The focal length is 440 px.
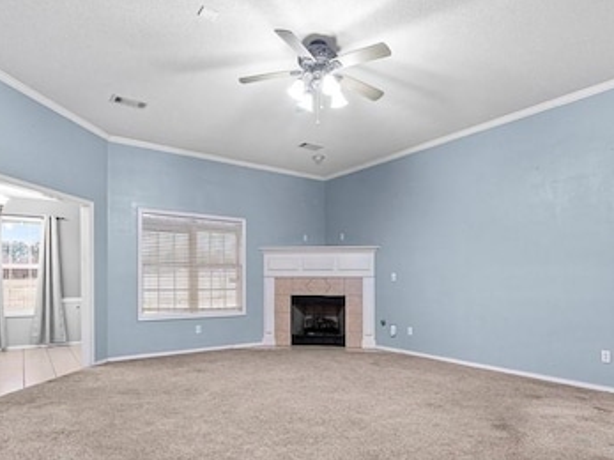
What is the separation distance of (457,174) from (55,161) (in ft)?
15.2

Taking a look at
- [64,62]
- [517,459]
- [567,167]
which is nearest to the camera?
[517,459]

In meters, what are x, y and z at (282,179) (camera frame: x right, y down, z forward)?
(-0.42, -0.79, 7.45)

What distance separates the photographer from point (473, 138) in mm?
5482

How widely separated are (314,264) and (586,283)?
3.76 m

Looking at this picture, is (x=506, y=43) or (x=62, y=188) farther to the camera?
(x=62, y=188)

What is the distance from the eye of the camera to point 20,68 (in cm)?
394

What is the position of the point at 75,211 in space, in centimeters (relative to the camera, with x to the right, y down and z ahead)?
(-387, -26, 740)

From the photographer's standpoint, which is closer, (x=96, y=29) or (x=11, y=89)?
(x=96, y=29)

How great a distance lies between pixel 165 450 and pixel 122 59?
3065 millimetres

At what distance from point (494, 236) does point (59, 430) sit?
4.68m

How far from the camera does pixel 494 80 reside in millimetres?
4177

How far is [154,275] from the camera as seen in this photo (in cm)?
613

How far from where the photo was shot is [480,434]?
2886mm

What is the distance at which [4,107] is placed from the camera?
406 centimetres

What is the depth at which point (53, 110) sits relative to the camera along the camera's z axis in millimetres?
4756

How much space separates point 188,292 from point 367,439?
13.9 feet

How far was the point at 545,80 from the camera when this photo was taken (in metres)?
4.19

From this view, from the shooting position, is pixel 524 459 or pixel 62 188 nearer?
pixel 524 459

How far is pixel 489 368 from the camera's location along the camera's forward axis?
4.99m

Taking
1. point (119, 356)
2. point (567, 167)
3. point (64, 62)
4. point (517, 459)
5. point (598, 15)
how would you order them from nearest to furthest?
point (517, 459) < point (598, 15) < point (64, 62) < point (567, 167) < point (119, 356)

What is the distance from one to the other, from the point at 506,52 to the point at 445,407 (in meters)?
2.91

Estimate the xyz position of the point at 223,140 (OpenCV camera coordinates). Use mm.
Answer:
(-1101, -1140, 5961)
